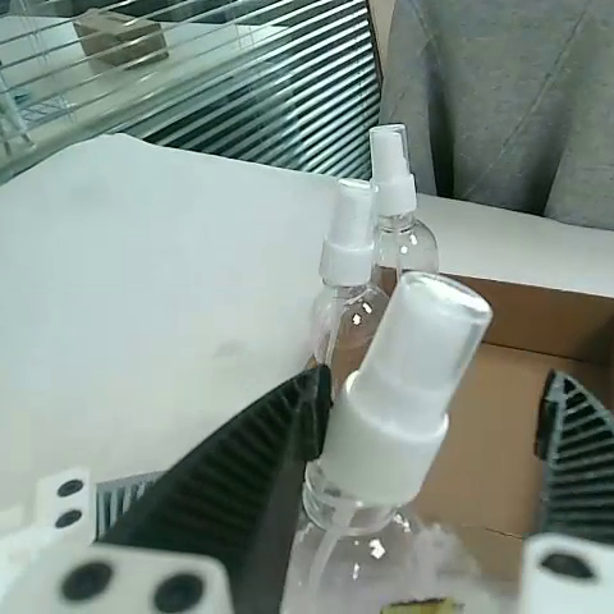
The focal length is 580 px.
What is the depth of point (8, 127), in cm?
65.2
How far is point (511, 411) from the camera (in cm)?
31.1
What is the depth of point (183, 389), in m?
0.35
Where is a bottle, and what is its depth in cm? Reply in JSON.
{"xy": [404, 242], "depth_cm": 29.5}
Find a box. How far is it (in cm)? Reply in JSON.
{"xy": [481, 489], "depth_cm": 27.8}
